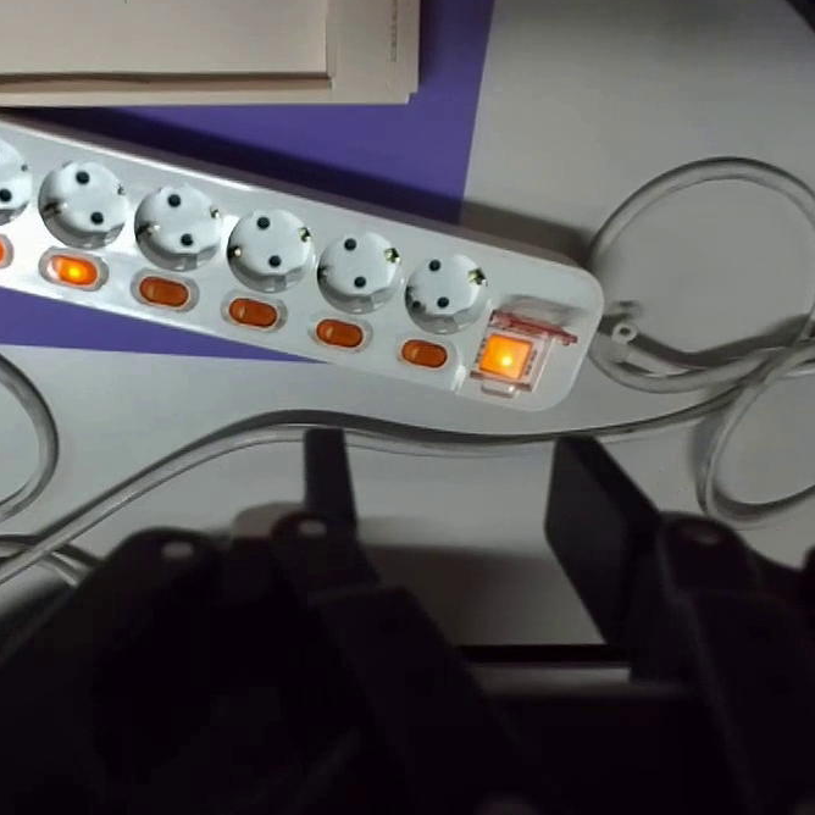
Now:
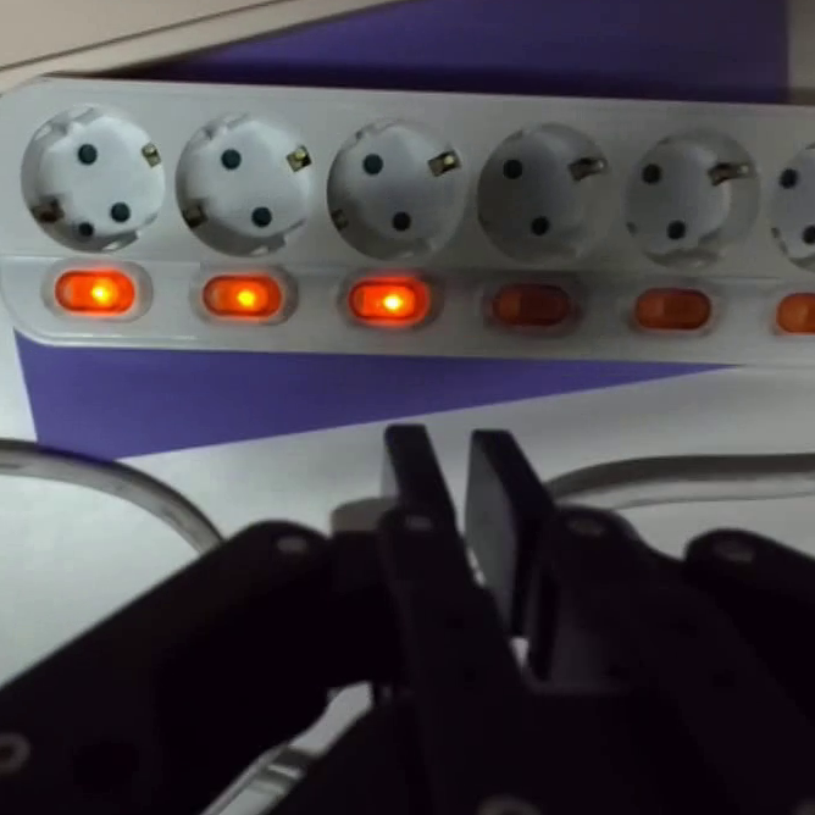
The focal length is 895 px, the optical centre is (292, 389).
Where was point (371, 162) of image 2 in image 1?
[173, 199]
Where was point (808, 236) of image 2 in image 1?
[440, 303]
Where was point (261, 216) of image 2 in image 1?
[97, 217]
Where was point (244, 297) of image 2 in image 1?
[73, 271]
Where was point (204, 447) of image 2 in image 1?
[43, 347]
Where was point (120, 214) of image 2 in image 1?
[4, 196]
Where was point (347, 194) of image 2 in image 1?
[153, 217]
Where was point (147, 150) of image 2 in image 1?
[23, 167]
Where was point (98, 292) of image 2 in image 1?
out of view
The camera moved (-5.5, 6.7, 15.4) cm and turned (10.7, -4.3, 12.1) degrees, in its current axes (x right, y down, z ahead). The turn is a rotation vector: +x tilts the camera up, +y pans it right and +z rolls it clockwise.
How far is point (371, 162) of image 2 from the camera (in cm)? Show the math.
Same point in image 1: (173, 199)
Lens distortion: small
With the camera's turn undone = (173, 199) rotated by (-10.7, 4.3, -12.1) degrees = (223, 390)
Shift in y = 390 - 162 = 228 px
Pixels from centre = 390 - 389 = 1 px
Depth = (focal length * move down - pixels from centre * move ahead) / shift = (895 * 6.7 - 1 * 15.4) / 228 = (5996.5 - 15.4) / 228 = 5981.1 / 228 = 26.2 cm
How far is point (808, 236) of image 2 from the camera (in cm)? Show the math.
Same point in image 1: (440, 303)
Lens distortion: small
With the camera's turn undone = (440, 303) rotated by (-10.7, 4.3, -12.1) degrees = (505, 433)
Shift in x = 505 - 808 = -303 px
Pixels from centre = 505 - 292 = 213 px
Depth = (focal length * move right - pixels from centre * move ahead) / shift = (895 * (-5.5) - 213 * 15.4) / (-303) = (-4922.5 - 3280.2) / (-303) = -8202.7 / (-303) = 27.1 cm
